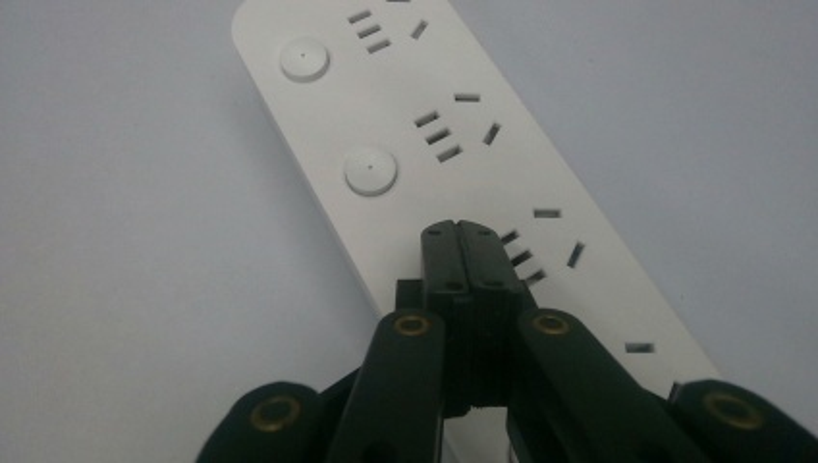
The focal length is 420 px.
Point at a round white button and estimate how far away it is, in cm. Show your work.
Pixel: (305, 54)
Opposite edges: (280, 59), (328, 59)
Span in pixels = 328 - 280 = 48 px
Real span ≈ 1.4 cm
Distance = focal length · real span / span in pixels = 420 · 1.4 / 48 = 12.2 cm
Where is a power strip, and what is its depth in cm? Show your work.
Pixel: (421, 147)
Opposite edges: (360, 277), (549, 140)
Span in pixels = √((549 - 360)² + (277 - 140)²) = 233 px
Real span ≈ 6.6 cm
Distance = focal length · real span / span in pixels = 420 · 6.6 / 233 = 11.9 cm
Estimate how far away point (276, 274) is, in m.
0.139
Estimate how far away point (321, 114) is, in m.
0.121
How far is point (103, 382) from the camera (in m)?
0.128
